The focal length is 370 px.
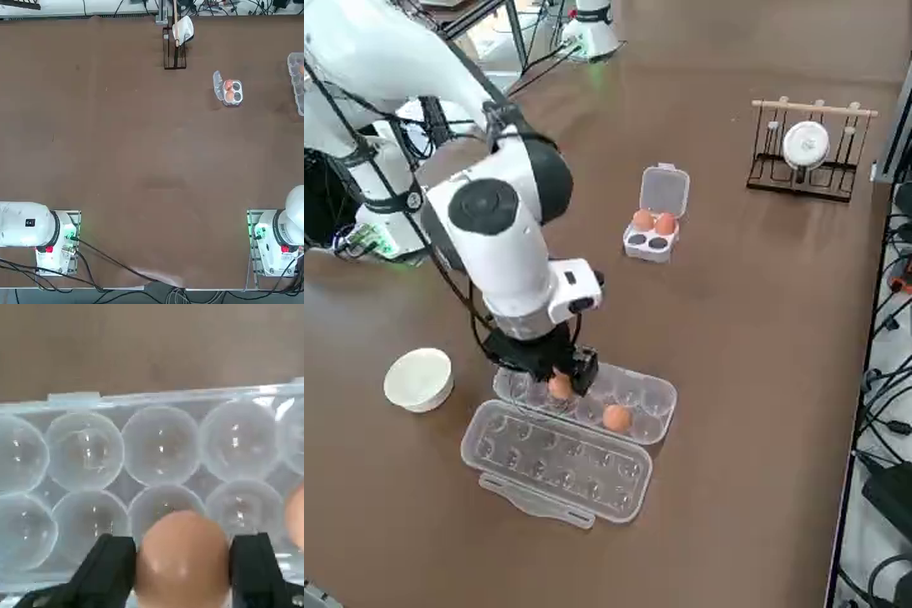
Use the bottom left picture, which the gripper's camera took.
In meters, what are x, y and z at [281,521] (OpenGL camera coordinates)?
(0.081, -0.041, -0.226)

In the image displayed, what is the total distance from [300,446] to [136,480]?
4.12 inches

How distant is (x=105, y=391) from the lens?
257 mm

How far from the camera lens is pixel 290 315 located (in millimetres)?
231

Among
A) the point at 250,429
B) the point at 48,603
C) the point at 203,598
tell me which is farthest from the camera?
the point at 250,429

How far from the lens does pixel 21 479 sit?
0.832 ft

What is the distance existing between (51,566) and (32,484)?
54mm

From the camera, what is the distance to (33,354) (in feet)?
0.86

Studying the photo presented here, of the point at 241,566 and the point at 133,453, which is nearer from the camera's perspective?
the point at 241,566

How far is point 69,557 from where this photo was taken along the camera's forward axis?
253 mm

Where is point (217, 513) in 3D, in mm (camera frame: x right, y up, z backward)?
(42, -36, -234)

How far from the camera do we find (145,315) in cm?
24.7

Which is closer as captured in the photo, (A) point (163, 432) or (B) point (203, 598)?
(B) point (203, 598)

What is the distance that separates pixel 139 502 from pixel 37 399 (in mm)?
100

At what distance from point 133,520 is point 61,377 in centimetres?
10.7

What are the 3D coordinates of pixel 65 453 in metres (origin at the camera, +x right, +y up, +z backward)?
(-0.054, 0.002, -0.248)

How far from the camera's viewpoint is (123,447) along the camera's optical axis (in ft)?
0.78

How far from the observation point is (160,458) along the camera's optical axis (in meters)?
0.24

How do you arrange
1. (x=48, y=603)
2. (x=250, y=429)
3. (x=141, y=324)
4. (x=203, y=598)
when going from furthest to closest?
(x=141, y=324)
(x=250, y=429)
(x=203, y=598)
(x=48, y=603)

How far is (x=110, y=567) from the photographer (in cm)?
12.0

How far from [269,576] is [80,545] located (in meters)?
0.17

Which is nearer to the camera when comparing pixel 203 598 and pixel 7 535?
pixel 203 598

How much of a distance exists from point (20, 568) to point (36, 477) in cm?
6.0
